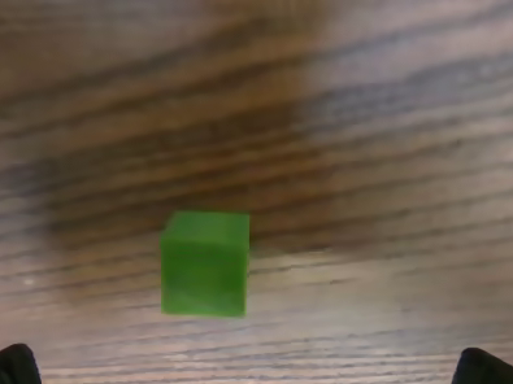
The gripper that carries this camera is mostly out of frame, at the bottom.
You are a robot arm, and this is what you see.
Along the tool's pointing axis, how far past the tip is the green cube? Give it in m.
About 0.034 m.
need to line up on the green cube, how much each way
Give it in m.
Left by 0.013 m, up by 0.008 m.
